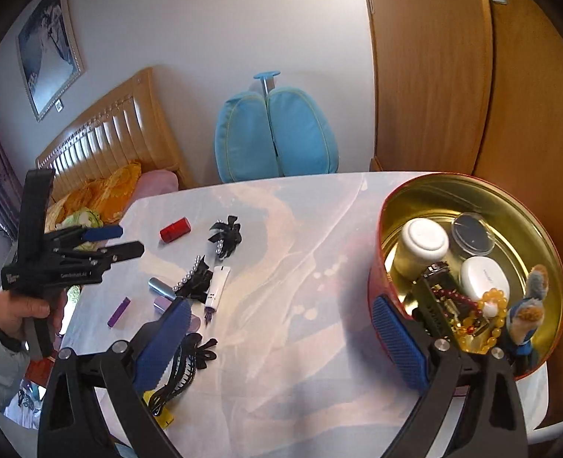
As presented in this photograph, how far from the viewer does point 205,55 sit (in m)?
0.781

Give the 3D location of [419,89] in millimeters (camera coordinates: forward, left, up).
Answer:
(466, -390, 398)

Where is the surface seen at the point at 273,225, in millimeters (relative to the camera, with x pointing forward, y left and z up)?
(345, 12, 5)

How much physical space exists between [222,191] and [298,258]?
0.750ft

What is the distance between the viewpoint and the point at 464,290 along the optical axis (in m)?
0.186

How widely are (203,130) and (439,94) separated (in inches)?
42.27

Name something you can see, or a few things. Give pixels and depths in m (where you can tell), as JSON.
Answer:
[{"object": "small table", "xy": [299, 247], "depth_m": 0.308}, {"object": "bed", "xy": [106, 135], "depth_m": 0.983}, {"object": "round red tin", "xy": [377, 284]}, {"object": "black lace clip", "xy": [192, 354]}]

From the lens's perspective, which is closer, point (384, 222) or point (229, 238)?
point (384, 222)

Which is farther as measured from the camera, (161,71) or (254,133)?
(161,71)

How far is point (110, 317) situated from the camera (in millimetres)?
260

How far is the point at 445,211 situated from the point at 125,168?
1.373m

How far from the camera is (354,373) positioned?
0.182 m

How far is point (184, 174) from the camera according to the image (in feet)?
3.863

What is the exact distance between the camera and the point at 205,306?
251 mm

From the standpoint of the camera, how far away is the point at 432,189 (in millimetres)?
253

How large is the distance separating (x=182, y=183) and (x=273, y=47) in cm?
84.4

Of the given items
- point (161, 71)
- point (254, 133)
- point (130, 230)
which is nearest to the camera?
point (130, 230)

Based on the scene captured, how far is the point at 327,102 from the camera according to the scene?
0.938 meters
